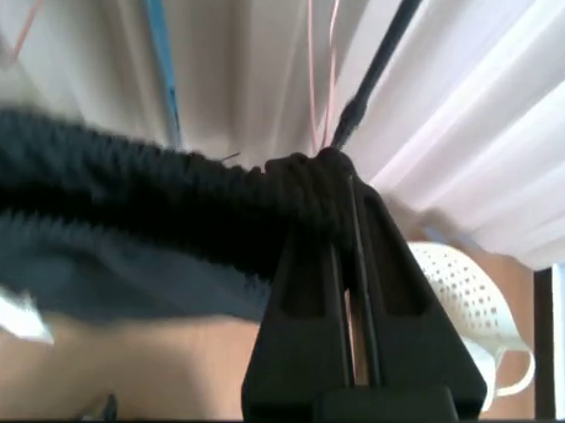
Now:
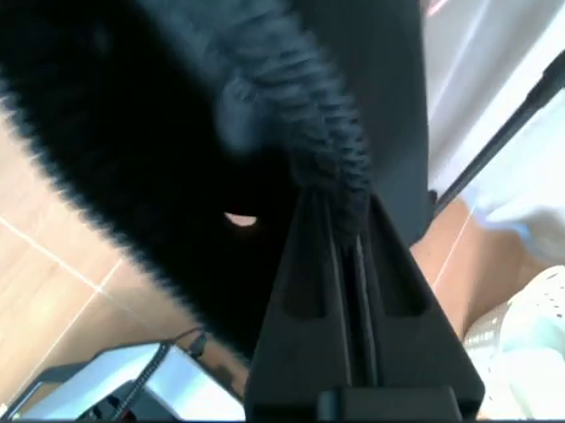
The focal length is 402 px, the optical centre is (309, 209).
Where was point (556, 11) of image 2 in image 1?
[344, 58]
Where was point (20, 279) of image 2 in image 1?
out of view
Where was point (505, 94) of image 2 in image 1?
[326, 117]
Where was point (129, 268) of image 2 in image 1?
[8, 357]
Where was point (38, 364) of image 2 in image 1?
out of view
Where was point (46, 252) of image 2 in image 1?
out of view
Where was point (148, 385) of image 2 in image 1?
out of view
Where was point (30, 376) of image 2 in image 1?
out of view
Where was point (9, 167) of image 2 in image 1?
out of view
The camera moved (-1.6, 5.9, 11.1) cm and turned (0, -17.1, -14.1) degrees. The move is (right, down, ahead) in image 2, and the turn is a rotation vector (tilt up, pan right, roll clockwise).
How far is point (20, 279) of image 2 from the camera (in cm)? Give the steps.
In image 1: out of view, so can't triangulate
Depth ≈ 115.3 cm
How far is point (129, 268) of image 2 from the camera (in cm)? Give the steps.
In image 1: (8, 357)
Lens distortion: too large to triangulate
Depth ≈ 118.6 cm
